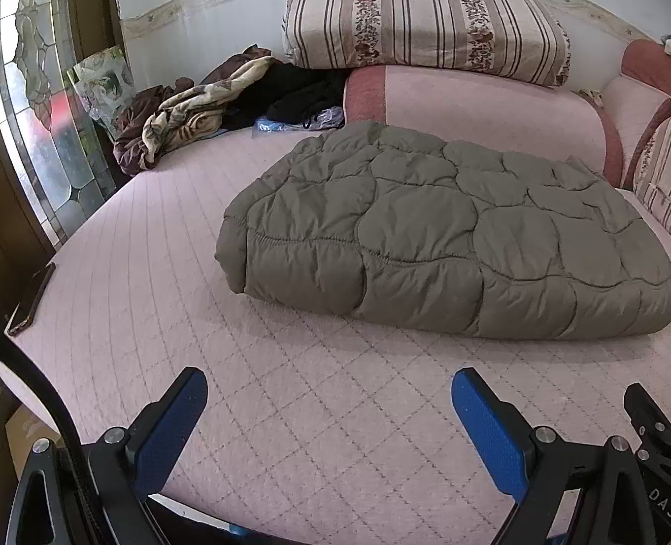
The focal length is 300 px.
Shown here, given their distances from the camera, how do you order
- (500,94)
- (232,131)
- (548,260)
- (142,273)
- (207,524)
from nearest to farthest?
(207,524)
(548,260)
(142,273)
(500,94)
(232,131)

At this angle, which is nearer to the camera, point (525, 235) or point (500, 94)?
point (525, 235)

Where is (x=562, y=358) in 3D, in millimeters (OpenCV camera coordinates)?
(227, 83, 232)

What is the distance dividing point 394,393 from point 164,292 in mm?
283

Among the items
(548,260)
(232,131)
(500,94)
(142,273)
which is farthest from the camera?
(232,131)

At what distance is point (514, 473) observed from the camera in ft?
0.188

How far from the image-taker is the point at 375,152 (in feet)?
1.065

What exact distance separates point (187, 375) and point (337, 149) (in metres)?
0.344

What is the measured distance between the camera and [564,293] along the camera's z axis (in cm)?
20.7

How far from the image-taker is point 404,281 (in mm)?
226

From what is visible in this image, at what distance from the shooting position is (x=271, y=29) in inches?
29.57

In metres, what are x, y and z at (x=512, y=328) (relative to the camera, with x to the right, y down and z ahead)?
(0.151, 0.046, 0.225)

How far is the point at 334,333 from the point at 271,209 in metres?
0.126

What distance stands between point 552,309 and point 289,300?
0.752 ft

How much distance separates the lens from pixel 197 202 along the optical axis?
0.493 m

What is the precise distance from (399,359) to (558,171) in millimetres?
377

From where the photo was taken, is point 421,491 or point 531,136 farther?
point 531,136

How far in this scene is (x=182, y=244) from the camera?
1.314 feet

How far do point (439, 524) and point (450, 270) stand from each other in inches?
7.53

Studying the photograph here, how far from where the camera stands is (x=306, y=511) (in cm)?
16.3

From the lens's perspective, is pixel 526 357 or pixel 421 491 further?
pixel 526 357

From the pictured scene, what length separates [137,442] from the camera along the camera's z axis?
2.33 inches

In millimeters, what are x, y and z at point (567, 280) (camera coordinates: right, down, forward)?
(205, 5, 211)
